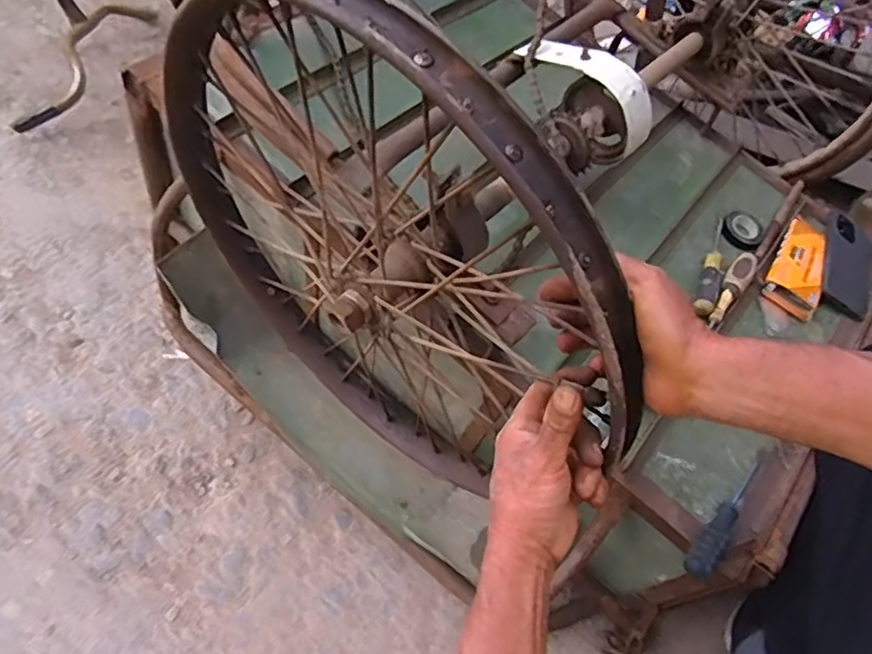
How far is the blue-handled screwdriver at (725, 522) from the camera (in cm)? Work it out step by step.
Edges: (764, 452), (693, 576)
Physical size across the line of sight: about 15.3 cm
Size in pixels = sqrt((764 - 693)^2 + (576 - 452)^2) = 143 px
Focal length: about 650 px
Depth = focal length * physical size / size in pixels = 650 * 15.3 / 143 = 69.5 cm
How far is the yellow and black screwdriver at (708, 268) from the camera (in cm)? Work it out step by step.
Edges: (723, 218), (699, 317)
Physical size across the line of sight: about 13.6 cm
Size in pixels = sqrt((723 - 699)^2 + (317 - 218)^2) = 102 px
Depth = focal length * physical size / size in pixels = 650 * 13.6 / 102 = 86.7 cm
